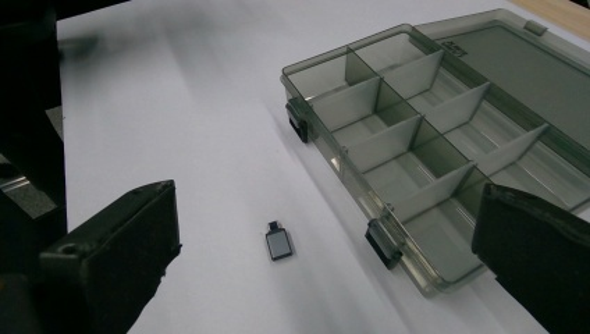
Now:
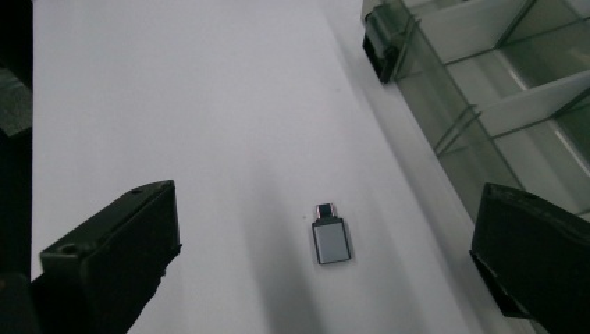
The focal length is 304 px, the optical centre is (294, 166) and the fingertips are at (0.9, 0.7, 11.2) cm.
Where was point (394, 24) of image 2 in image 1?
[300, 108]
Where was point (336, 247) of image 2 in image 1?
[281, 247]
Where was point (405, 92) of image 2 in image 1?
[319, 147]
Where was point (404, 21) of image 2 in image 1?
[305, 106]
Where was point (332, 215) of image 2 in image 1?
[278, 227]
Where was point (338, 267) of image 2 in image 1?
[285, 261]
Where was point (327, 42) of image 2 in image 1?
[268, 122]
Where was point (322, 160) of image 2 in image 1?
[269, 194]
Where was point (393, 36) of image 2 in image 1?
[301, 115]
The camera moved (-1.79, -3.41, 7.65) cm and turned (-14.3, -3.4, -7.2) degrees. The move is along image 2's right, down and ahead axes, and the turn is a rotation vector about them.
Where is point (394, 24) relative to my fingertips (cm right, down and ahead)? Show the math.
Same point in image 1: (300, 108)
Lens distortion: small
Corrected for the turn = (300, 108) rotated by (14.3, 3.4, 7.2) degrees = (332, 26)
Disparity in x = 332 - 394 = -62 px
Pixels from centre = 332 - 294 = 38 px
Depth = (focal length * move right - pixels from centre * move ahead) / disparity = (304 * (-1.79) - 38 * 7.65) / (-62) = (-544.16 - 290.7) / (-62) = -834.86 / (-62) = 13.5 cm
Right of the camera = (x - centre x) * depth / focal length = (394 - 294) * 13.5 / 304 = 4.4 cm
Down from the camera = (y - centre y) * depth / focal length = (24 - 166) * 13.5 / 304 = -6.3 cm
From the fingertips = (right, down, depth) - fingertips = (4.4, -6.3, 13.5) - (0.9, 0.7, 11.2) = (3.5, -7.0, 2.3) cm
Is that point where the fingertips would close? no
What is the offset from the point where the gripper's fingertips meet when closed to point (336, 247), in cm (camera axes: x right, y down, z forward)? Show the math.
Same point in image 1: (281, 247)
Lens distortion: small
Corrected for the turn = (281, 247) rotated by (14.3, 3.4, 7.2) degrees = (294, 168)
Disparity in y = 168 - 247 = -79 px
Pixels from centre = 168 - 166 = 2 px
Depth = (focal length * move down - pixels from centre * move ahead) / disparity = (304 * (-3.41) - 2 * 7.65) / (-79) = (-1036.64 - 15.3) / (-79) = -1051.94 / (-79) = 13.3 cm
Right of the camera = (x - centre x) * depth / focal length = (336 - 294) * 13.3 / 304 = 1.8 cm
Down from the camera = (y - centre y) * depth / focal length = (247 - 166) * 13.3 / 304 = 3.5 cm
From the fingertips = (right, down, depth) - fingertips = (1.8, 3.5, 13.3) - (0.9, 0.7, 11.2) = (0.9, 2.8, 2.1) cm
Is that point where the fingertips would close? no
